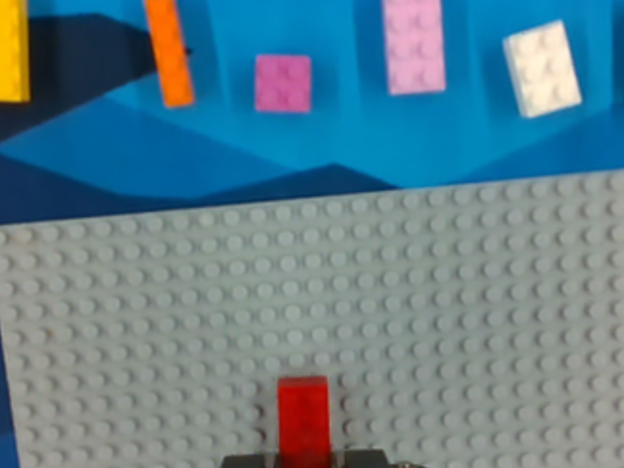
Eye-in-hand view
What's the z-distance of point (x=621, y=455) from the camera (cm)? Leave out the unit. 28.3
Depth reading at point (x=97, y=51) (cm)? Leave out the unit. 26.3
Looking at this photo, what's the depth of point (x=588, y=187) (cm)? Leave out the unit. 27.1
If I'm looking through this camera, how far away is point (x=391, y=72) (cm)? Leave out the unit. 25.7
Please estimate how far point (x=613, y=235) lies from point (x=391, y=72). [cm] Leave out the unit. 8.7
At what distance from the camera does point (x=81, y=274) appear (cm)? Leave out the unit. 27.2
